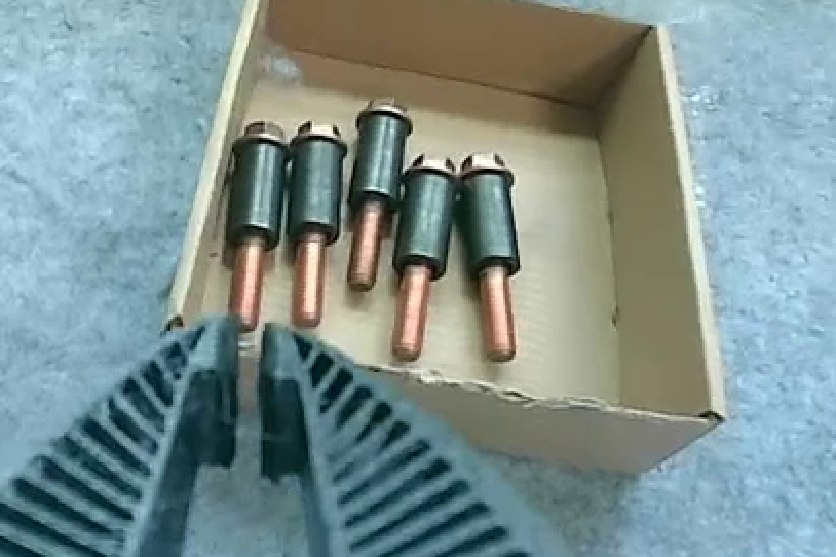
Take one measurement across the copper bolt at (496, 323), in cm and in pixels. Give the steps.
True size ~ 3.1 cm
Endpoints: (492, 265), (500, 360)
Size in pixels = sqrt((500 - 492)**2 + (360 - 265)**2) = 95 px
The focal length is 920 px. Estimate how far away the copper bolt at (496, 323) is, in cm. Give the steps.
Distance from the camera = focal length * true size / size in pixels = 920 * 3.1 / 95 = 30.0 cm
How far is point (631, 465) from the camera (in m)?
0.276
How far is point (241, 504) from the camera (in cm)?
26.4
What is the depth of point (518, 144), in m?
0.351
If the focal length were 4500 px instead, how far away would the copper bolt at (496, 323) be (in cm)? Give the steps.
Distance from the camera = focal length * true size / size in pixels = 4500 * 3.1 / 95 = 146.8 cm
